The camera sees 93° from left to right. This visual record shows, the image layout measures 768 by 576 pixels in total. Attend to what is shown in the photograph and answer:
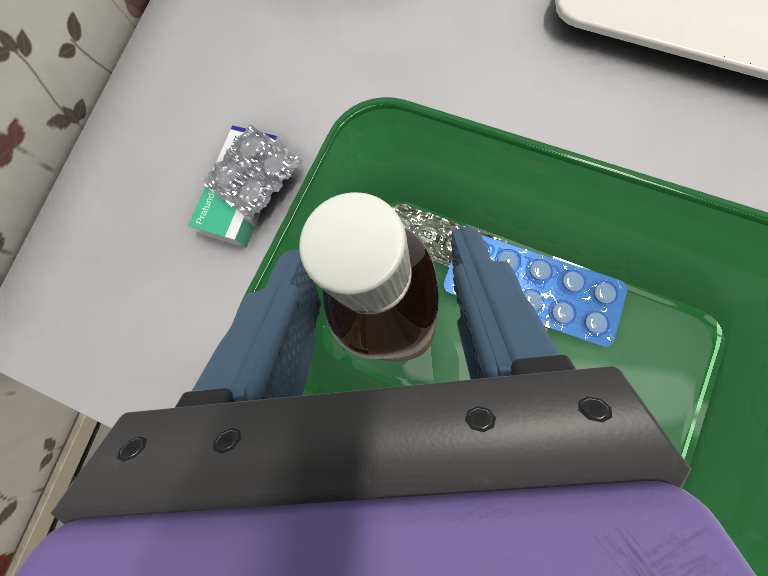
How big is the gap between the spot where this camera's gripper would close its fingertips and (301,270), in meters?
0.034

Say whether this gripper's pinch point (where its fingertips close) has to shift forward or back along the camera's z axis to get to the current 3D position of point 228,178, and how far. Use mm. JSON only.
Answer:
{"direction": "forward", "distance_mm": 76}

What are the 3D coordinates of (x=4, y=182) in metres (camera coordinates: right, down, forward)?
(-0.253, -0.070, 0.244)

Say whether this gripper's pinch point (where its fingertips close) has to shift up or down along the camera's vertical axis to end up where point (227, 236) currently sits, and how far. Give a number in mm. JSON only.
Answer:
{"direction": "up", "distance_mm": 24}

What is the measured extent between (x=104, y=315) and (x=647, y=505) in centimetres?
29.4

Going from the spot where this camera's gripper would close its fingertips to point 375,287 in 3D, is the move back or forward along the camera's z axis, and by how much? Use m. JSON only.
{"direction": "back", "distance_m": 0.073}

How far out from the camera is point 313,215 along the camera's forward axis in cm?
8.5

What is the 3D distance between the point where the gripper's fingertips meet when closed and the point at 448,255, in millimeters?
77

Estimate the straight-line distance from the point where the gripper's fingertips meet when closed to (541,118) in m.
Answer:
0.166

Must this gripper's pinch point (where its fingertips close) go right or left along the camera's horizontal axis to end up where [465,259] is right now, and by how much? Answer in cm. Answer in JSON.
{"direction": "right", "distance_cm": 2.8}

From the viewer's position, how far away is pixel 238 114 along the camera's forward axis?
0.866ft

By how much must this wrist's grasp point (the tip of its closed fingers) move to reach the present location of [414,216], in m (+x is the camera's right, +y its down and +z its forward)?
(0.020, -0.036, 0.073)

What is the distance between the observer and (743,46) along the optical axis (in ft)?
0.695

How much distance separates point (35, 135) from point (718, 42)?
1.445 feet

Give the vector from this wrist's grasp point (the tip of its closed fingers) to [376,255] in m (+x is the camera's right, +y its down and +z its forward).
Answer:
(-0.001, 0.001, -0.072)

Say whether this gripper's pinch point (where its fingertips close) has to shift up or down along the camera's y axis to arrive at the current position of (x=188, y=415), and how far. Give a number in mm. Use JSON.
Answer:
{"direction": "down", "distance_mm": 32}

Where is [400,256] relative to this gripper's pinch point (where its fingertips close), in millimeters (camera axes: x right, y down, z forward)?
(5, 1, -72)

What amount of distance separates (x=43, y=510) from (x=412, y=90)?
48.0 centimetres

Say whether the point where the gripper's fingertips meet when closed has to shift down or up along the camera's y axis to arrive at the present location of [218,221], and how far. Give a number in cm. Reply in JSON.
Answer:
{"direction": "up", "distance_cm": 3.4}

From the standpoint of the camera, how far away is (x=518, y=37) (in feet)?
0.824
